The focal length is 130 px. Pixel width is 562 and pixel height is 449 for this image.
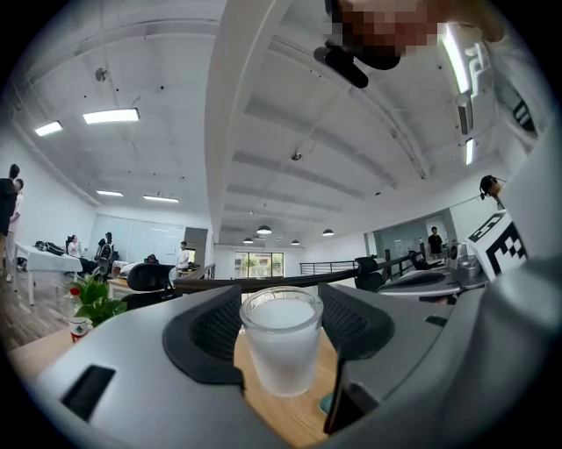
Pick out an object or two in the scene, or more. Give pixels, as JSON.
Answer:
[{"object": "cup", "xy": [282, 343]}, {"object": "plant", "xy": [92, 302]}]

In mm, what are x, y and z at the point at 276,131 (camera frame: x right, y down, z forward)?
(-93, -2018, 2578)

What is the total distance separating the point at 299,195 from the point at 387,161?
11.203 ft

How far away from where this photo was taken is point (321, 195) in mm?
5450

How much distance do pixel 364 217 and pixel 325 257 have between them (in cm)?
317.9

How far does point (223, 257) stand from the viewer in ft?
22.482

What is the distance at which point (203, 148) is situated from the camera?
280.9cm

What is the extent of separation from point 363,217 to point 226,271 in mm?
7553

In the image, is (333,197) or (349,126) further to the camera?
(333,197)

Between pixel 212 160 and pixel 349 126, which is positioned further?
pixel 349 126

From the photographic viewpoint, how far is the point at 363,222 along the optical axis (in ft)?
18.872

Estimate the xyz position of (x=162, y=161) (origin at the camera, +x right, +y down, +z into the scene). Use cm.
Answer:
(-347.3, -179.4, 292.4)

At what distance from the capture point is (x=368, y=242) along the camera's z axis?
602.6 centimetres

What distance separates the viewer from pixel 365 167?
3314mm

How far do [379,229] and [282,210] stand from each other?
4.662 metres

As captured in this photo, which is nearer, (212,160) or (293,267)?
(212,160)

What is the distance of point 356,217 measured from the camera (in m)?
6.046

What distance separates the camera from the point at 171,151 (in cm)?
266.9
